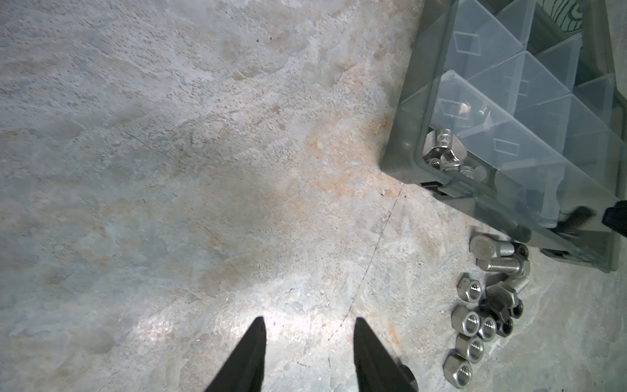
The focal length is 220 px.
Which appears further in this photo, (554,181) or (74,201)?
(554,181)

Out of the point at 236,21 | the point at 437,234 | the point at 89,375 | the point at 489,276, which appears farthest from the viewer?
the point at 489,276

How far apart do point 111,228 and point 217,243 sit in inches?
2.44

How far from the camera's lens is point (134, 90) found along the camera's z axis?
14.3cm

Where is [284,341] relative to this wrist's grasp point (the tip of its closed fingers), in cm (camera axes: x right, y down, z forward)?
(-1.8, 5.0, 7.5)

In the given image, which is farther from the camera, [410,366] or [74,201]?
[410,366]

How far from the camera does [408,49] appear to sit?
22.0 cm

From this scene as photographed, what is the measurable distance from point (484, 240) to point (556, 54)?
19.5 centimetres

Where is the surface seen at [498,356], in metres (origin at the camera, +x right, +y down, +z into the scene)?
(0.213, 0.164, 0.248)

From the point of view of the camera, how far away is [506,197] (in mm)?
232

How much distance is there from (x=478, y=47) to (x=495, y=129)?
7.3 centimetres

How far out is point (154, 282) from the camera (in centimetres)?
14.3

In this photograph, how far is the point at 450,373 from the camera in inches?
8.35

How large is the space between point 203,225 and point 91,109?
93mm

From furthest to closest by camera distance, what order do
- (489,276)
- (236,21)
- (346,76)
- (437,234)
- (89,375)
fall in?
(489,276), (437,234), (346,76), (236,21), (89,375)

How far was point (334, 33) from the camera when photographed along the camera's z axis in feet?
0.634

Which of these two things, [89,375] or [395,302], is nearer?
[89,375]

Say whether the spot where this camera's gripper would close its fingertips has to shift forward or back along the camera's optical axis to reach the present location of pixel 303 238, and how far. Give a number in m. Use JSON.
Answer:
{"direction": "forward", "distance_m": 0.083}

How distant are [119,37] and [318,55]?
0.455 feet

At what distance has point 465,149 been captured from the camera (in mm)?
215

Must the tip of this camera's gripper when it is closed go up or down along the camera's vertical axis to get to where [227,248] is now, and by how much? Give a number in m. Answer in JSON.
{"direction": "up", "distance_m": 0.019}

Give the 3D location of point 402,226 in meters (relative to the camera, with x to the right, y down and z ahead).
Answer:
(0.089, 0.023, 0.210)

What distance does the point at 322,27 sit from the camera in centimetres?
19.0

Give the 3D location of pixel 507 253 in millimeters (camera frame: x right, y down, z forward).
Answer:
(214, 53, 236)

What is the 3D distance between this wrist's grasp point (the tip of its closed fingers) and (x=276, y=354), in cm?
9.6

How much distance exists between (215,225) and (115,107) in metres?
0.093

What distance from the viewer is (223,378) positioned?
2.45 inches
